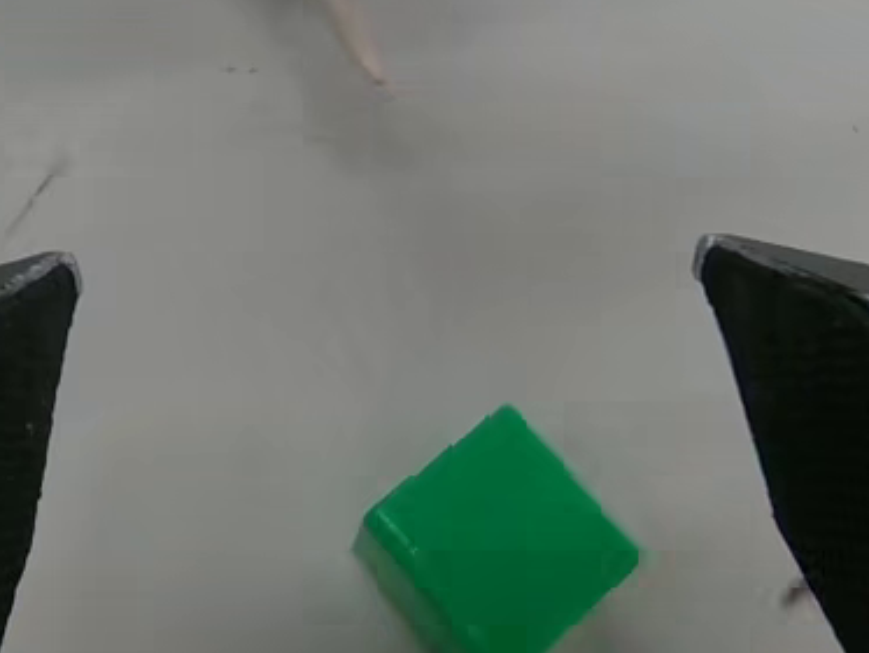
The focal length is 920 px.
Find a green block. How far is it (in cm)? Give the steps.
Position in the image: (492, 546)
Endpoints: (408, 622), (576, 482)
Apparent size = √((576 − 408)² + (622 − 482)²) = 219 px
Actual size ≈ 3.1 cm
Depth = focal length × actual size ÷ apparent size = 920 × 3.1 ÷ 219 = 13.0 cm
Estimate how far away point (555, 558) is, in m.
0.12
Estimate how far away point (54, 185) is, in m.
0.18
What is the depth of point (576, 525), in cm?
12.1
